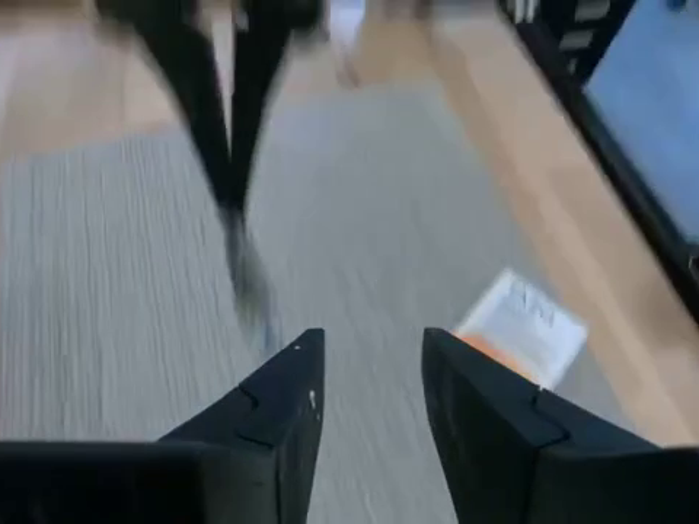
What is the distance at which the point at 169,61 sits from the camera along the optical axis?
0.156 meters

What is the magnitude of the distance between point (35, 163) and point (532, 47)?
0.433 metres

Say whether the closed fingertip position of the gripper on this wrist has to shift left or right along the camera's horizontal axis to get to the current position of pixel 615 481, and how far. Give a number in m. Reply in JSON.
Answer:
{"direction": "right", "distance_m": 0.019}

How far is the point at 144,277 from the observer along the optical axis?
0.998ft

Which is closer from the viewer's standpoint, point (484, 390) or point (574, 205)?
point (484, 390)

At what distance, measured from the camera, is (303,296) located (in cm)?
30.4

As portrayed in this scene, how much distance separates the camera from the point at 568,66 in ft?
1.404

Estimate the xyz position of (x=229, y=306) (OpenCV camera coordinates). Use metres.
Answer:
(-0.077, 0.028, 0.298)

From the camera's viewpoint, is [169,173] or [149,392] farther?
[169,173]

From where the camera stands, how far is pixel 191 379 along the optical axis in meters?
0.274

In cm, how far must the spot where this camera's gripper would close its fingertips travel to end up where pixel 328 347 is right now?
18.2

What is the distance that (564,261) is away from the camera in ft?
1.072

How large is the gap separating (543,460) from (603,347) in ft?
0.914

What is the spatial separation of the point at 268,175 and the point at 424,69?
0.580 feet

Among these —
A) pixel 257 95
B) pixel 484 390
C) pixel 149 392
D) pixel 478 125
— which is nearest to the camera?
pixel 484 390

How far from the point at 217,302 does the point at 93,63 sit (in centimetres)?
26.4

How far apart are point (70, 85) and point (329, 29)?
232 millimetres

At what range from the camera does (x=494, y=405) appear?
2.71 inches

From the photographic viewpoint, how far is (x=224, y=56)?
41.8 cm

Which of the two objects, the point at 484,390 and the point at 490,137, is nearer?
the point at 484,390

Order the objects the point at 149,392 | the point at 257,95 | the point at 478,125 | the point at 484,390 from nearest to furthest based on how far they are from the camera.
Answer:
1. the point at 484,390
2. the point at 257,95
3. the point at 149,392
4. the point at 478,125

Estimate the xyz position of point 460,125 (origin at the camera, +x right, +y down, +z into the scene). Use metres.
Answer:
(0.090, -0.110, 0.384)

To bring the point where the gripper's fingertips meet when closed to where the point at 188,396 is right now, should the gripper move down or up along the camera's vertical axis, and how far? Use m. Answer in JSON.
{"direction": "down", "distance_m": 0.058}

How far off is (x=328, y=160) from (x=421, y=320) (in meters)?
0.143

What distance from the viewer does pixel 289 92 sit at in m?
0.395

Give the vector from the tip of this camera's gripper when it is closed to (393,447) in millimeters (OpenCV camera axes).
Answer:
(18, 83, 152)

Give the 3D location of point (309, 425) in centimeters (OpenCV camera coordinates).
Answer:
(-0.7, 2.7, 7.7)
